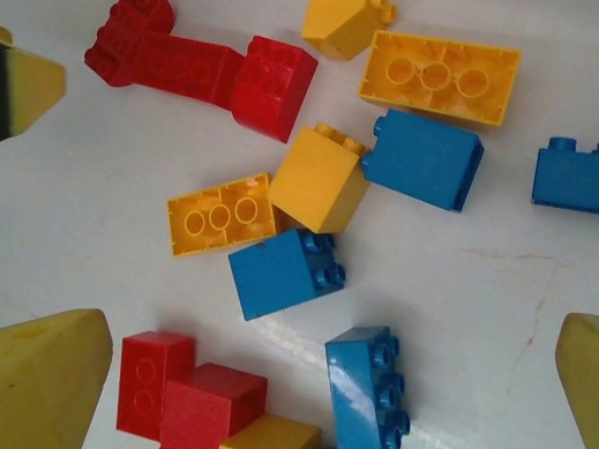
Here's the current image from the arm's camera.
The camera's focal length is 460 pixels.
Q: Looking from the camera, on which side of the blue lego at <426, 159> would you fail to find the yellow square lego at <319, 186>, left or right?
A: Right
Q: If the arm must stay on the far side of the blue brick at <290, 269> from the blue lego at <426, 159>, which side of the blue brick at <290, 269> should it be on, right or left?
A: Left
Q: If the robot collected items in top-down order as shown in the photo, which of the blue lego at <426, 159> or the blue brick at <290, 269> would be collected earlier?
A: The blue lego
